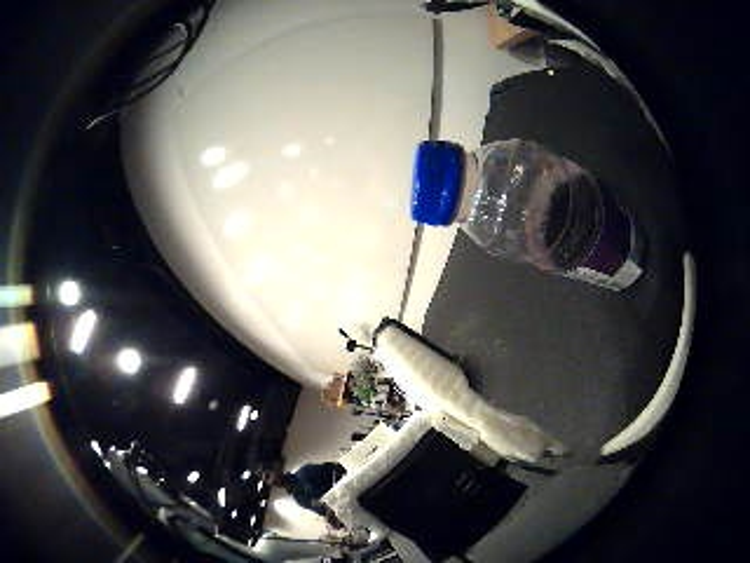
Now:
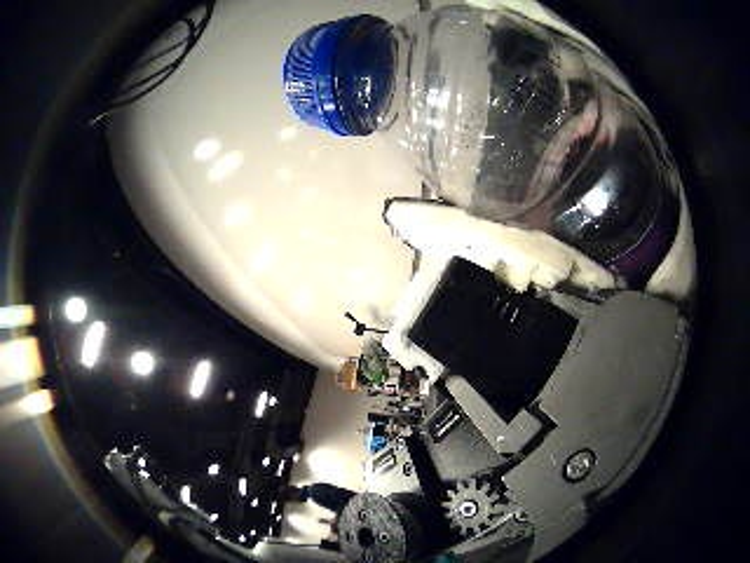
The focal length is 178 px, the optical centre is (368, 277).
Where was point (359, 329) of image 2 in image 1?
[350, 345]
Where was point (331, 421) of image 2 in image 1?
[313, 440]
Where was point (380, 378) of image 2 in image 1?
[368, 395]
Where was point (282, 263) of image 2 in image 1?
[282, 278]
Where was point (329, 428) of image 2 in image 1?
[310, 447]
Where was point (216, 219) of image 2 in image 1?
[223, 229]
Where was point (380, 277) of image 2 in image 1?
[374, 297]
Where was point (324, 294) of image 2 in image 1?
[319, 310]
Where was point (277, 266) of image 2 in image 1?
[277, 280]
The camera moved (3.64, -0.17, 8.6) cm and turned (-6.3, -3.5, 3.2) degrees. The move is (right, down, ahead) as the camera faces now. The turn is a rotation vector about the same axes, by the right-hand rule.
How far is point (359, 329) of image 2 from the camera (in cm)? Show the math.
In image 1: (350, 345)
Lens distortion: small
Corrected for the turn = (350, 345) rotated by (6.3, 3.5, -3.2) degrees = (365, 324)
Shift in x = 365 − 359 = 6 px, too small to triangulate
Estimated depth ≈ 126.4 cm
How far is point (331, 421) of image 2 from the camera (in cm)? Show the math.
In image 1: (313, 440)
Lens distortion: too large to triangulate
Estimated depth ≈ 458.9 cm
